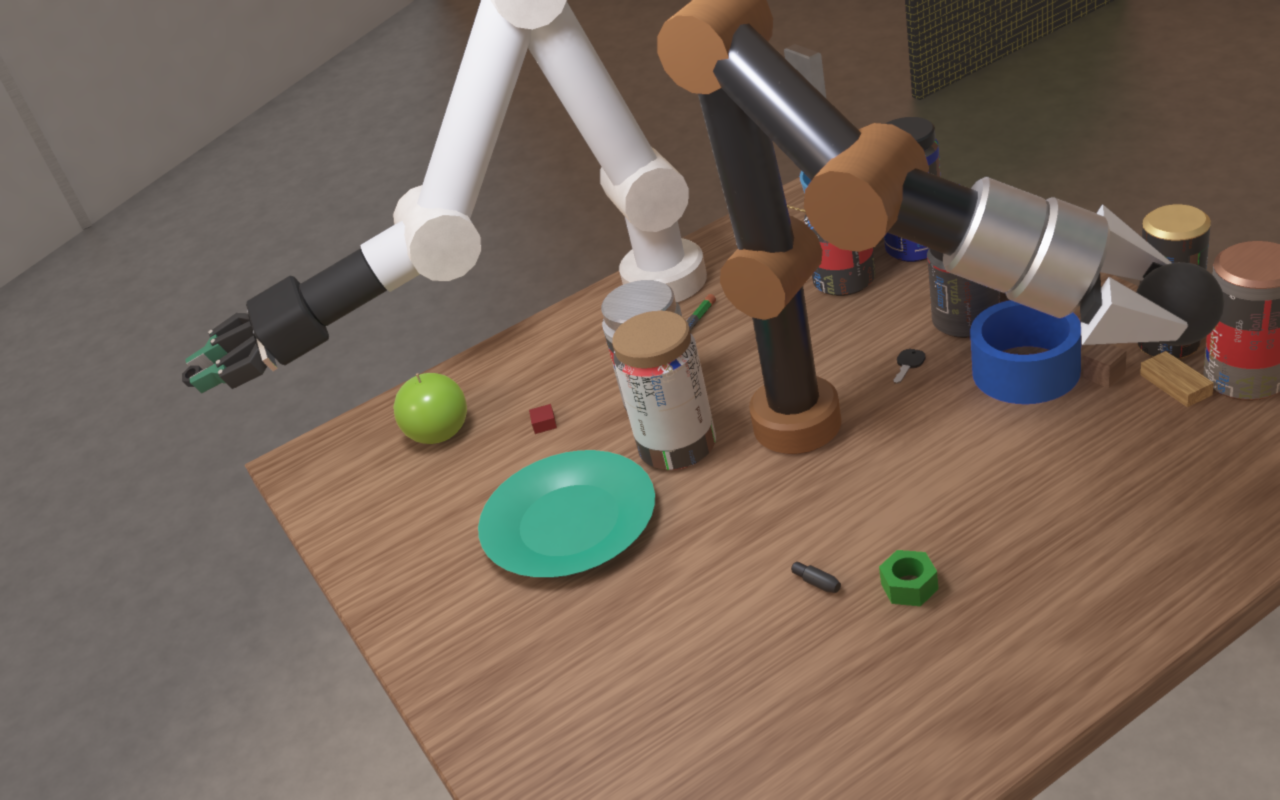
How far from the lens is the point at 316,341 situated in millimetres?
1230

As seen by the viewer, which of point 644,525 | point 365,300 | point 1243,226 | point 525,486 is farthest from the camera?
point 1243,226

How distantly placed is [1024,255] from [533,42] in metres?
0.550

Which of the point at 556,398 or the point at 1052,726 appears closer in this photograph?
the point at 1052,726

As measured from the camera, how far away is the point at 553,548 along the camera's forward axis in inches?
42.66

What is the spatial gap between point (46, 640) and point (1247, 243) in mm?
2331

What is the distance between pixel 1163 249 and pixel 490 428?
0.638 metres

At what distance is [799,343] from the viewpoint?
1.068 metres

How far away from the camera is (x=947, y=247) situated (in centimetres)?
84.1

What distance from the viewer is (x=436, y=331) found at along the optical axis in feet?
10.252

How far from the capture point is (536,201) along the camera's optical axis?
3.560 metres

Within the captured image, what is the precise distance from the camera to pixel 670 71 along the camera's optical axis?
3.056 ft

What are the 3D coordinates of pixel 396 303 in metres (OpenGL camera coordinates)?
(-0.637, 0.253, -3.272)

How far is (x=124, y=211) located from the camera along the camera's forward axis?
4087 millimetres

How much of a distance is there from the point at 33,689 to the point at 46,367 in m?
1.248

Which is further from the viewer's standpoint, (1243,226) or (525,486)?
(1243,226)

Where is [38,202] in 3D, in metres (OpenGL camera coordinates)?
(-1.870, 0.614, -3.887)
